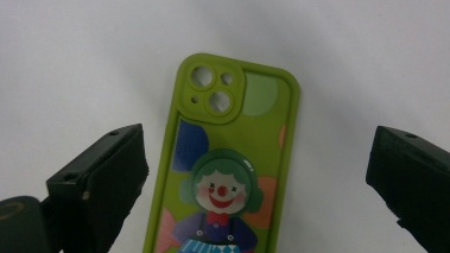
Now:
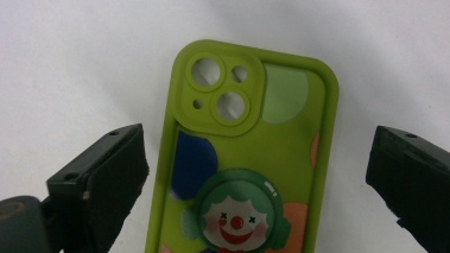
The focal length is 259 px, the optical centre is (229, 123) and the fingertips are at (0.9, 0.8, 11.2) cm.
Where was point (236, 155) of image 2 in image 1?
[223, 138]
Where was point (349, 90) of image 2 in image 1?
[310, 94]
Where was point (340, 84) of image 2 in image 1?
[301, 89]
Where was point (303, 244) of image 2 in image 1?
[273, 209]
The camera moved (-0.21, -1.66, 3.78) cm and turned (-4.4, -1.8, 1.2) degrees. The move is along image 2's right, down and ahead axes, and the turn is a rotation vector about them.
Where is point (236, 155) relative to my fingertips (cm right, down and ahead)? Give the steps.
Same point in image 1: (223, 138)
Lens distortion: small
With the camera's turn undone = (223, 138) rotated by (4.4, 1.8, -1.2) degrees = (231, 118)
Shift in y = 118 − 155 = -37 px
Pixels from centre = 118 − 123 = -5 px
Depth = (focal length × move down − pixels from centre × move ahead) ÷ shift = (259 × (-1.66) − (-5) × 3.78) ÷ (-37) = (-429.94 − (-18.9)) ÷ (-37) = -411.04 ÷ (-37) = 11.1 cm
Right of the camera = (x − centre x) × depth ÷ focal length = (236 − 229) × 11.1 ÷ 259 = 0.3 cm
Down from the camera = (y − centre y) × depth ÷ focal length = (155 − 123) × 11.1 ÷ 259 = 1.4 cm
From the fingertips = (right, down, depth) − fingertips = (0.3, 1.4, 11.1) − (0.9, 0.8, 11.2) = (-0.6, 0.6, -0.1) cm
Would closing now pinch that exact spot? yes
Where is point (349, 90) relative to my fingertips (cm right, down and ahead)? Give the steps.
Same point in image 1: (310, 94)
Lens distortion: small
With the camera's turn undone = (310, 94) rotated by (4.4, 1.8, -1.2) degrees = (319, 71)
Shift in x = 319 − 349 = -30 px
Pixels from centre = 319 − 229 = 90 px
Depth = (focal length × move right − pixels from centre × move ahead) ÷ shift = (259 × (-0.21) − 90 × 3.78) ÷ (-30) = (-54.39 − 340.2) ÷ (-30) = -394.59 ÷ (-30) = 13.2 cm
Right of the camera = (x − centre x) × depth ÷ focal length = (349 − 229) × 13.2 ÷ 259 = 6.1 cm
Down from the camera = (y − centre y) × depth ÷ focal length = (90 − 123) × 13.2 ÷ 259 = -1.7 cm
From the fingertips = (right, down, depth) − fingertips = (6.1, -1.7, 13.2) − (0.9, 0.8, 11.2) = (5.2, -2.5, 2.0) cm
Would closing now pinch that exact spot? no
